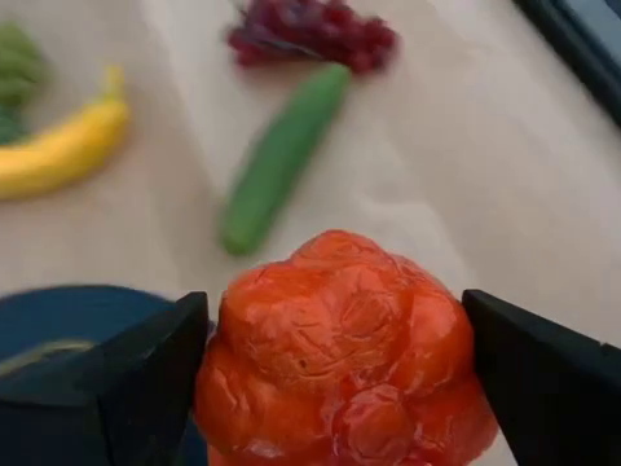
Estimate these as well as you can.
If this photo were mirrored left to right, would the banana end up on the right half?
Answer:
yes
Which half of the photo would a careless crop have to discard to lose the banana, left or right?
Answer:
left
